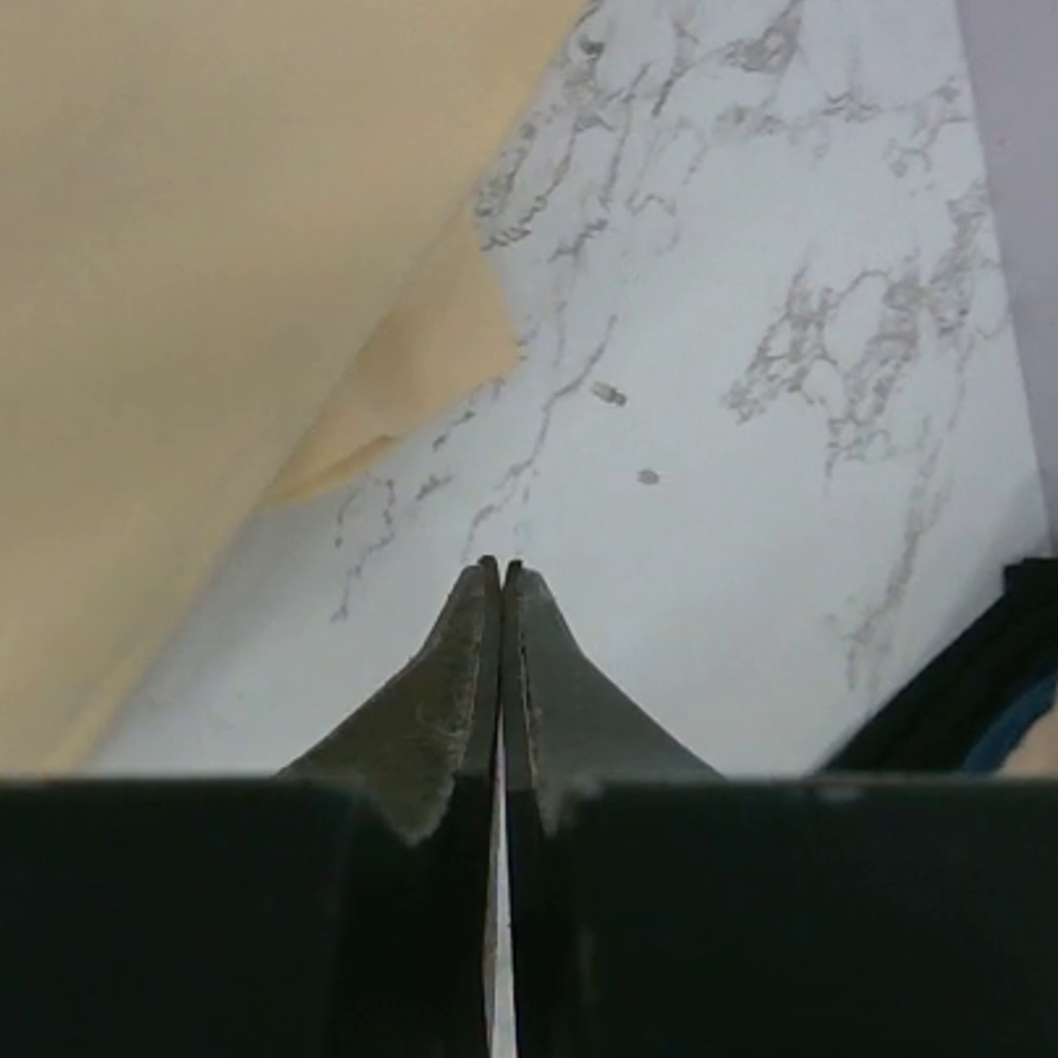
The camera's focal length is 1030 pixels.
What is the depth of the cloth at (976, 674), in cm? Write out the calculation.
Physical size: about 2.6 cm
Opposite edges: (948, 648), (1007, 703)
Size in the image = sqrt((1007 - 948)^2 + (703 - 648)^2) = 81 px
Distance from the camera = focal length * physical size / size in the image = 1030 * 2.6 / 81 = 33.1 cm
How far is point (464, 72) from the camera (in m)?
0.174
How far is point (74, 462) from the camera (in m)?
0.148
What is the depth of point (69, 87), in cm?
13.8
